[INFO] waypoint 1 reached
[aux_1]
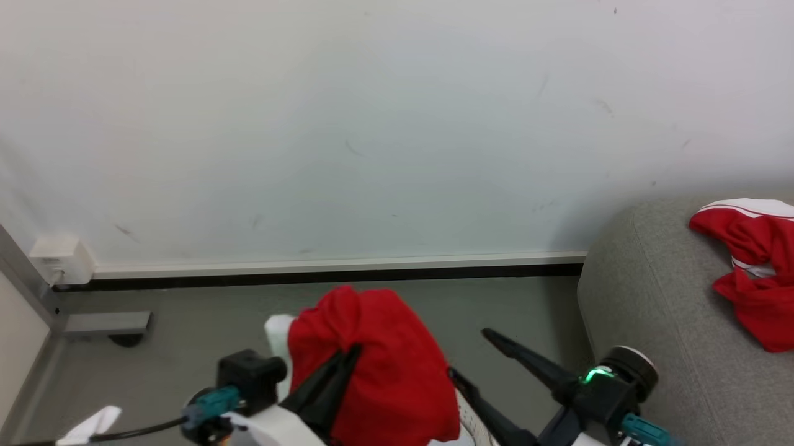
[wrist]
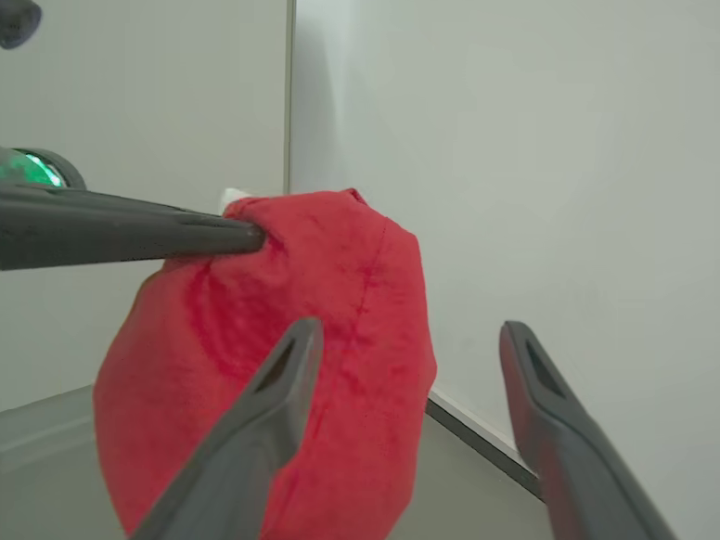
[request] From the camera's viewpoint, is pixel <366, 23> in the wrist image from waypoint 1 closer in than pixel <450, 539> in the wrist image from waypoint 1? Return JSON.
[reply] {"estimate": false}
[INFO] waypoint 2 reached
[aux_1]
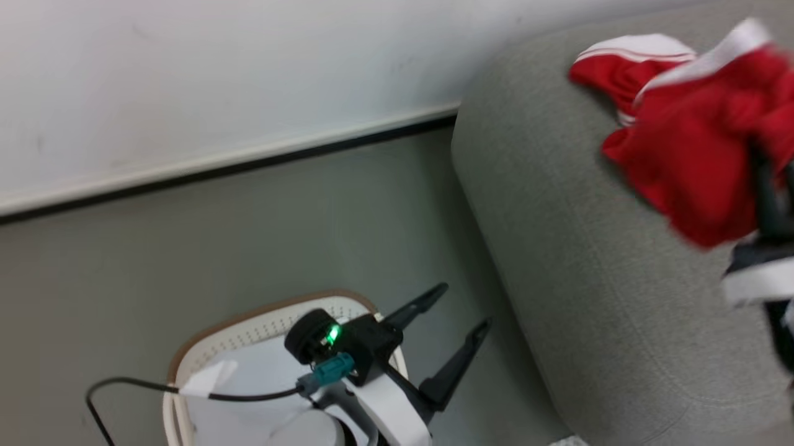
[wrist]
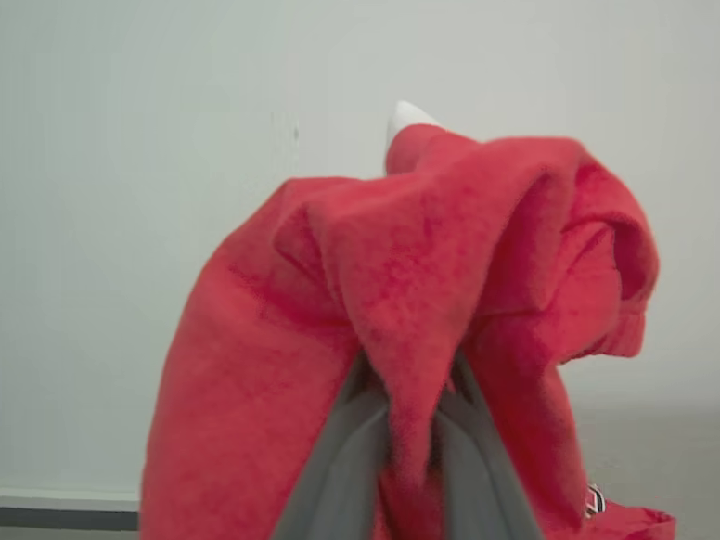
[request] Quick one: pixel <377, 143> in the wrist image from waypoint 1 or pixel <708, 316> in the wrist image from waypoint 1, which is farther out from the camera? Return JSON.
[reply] {"estimate": "pixel <377, 143> in the wrist image from waypoint 1"}
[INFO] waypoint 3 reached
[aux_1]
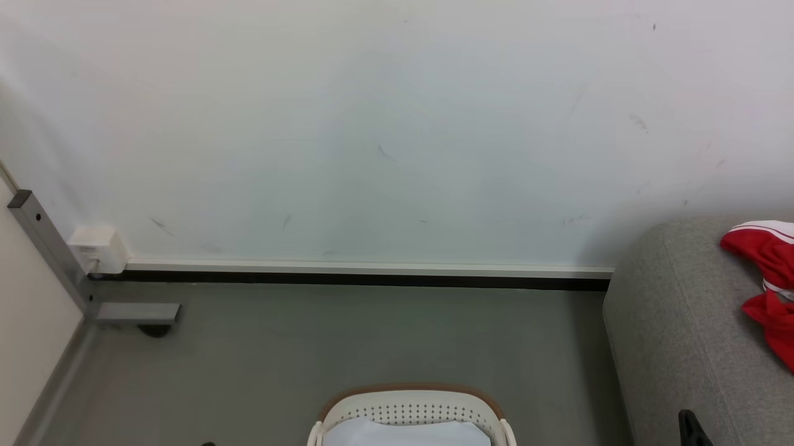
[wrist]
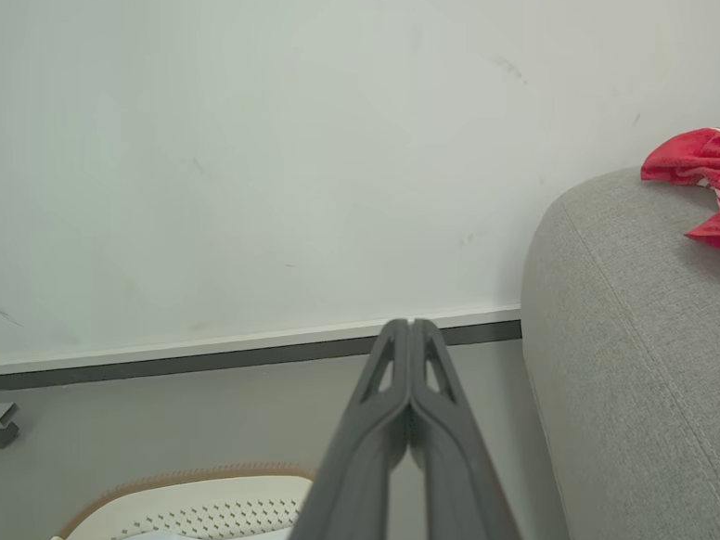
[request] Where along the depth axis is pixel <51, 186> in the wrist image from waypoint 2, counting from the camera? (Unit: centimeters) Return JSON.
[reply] {"estimate_cm": 50.5}
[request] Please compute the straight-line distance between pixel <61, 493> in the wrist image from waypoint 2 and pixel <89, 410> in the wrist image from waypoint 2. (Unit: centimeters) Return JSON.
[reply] {"estimate_cm": 14.7}
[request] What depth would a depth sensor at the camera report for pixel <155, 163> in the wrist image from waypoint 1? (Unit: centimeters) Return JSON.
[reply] {"estimate_cm": 75.1}
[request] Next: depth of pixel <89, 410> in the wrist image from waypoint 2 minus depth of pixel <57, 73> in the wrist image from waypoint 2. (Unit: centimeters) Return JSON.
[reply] {"estimate_cm": 11.6}
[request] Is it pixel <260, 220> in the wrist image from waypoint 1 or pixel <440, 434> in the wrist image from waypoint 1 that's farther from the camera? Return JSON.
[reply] {"estimate": "pixel <440, 434> in the wrist image from waypoint 1"}
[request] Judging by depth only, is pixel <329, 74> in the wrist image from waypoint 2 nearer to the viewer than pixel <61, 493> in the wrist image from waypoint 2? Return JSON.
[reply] {"estimate": true}
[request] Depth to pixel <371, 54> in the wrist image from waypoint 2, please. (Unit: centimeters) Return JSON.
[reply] {"estimate_cm": 47.6}
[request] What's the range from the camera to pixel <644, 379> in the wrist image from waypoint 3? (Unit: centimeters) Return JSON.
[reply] {"estimate_cm": 25.1}
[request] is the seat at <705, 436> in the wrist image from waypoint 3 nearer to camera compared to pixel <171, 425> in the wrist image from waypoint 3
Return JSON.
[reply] {"estimate": true}
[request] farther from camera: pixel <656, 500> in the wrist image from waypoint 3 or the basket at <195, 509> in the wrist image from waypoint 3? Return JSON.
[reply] {"estimate": "basket at <195, 509> in the wrist image from waypoint 3"}
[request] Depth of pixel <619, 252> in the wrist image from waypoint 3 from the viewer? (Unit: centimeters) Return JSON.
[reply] {"estimate_cm": 33.6}
